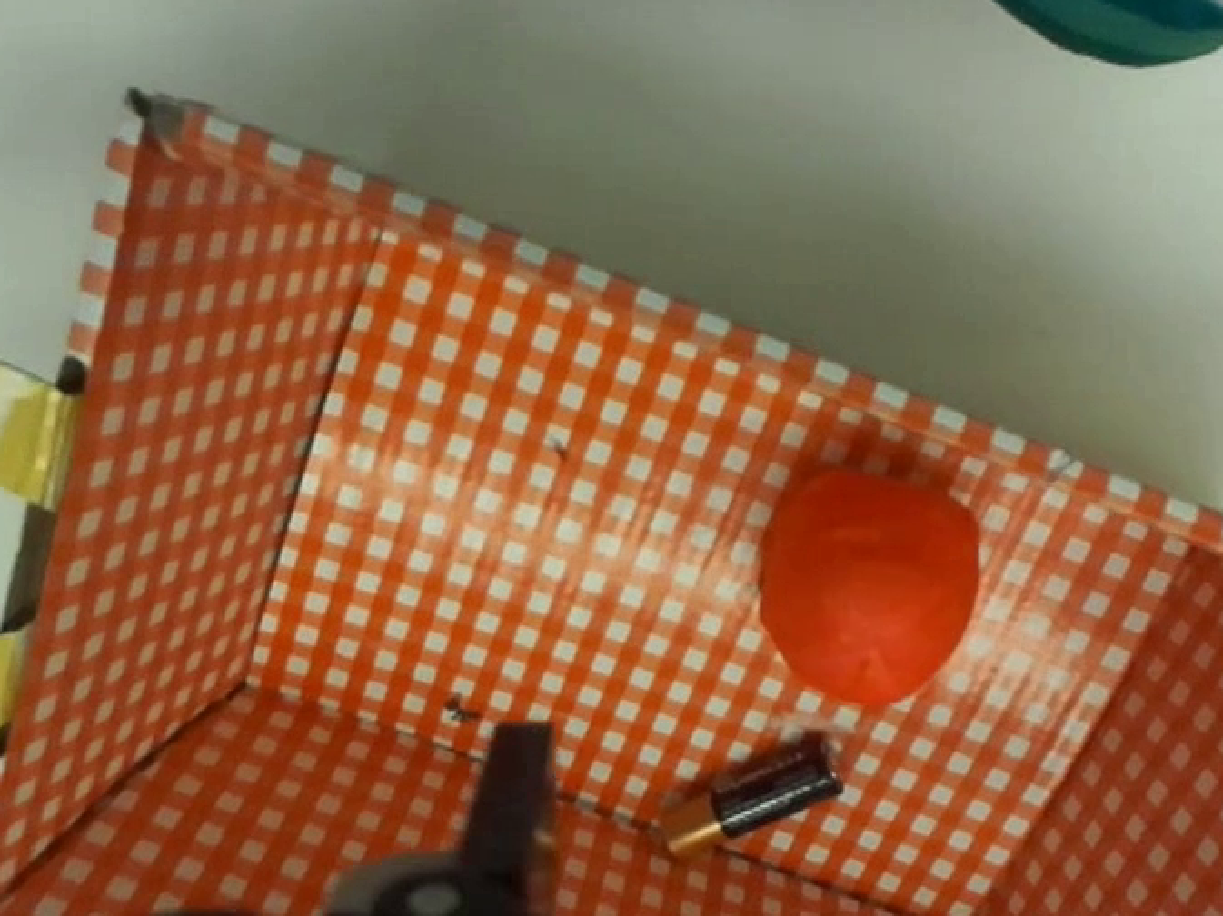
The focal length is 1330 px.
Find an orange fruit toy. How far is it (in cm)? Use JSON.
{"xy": [871, 586], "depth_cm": 28.8}
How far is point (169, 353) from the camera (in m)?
0.252
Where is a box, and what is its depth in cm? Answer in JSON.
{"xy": [471, 426], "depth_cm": 32.5}
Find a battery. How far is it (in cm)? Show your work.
Position in the image: (755, 796)
Opposite edges: (658, 837), (833, 759)
Size in pixels = sqrt((833 - 658)**2 + (837 - 759)**2) = 192 px
True size ~ 5.2 cm
Depth = focal length * true size / size in pixels = 1330 * 5.2 / 192 = 36.0 cm
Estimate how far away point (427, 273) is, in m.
0.313
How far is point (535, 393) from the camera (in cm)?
32.2
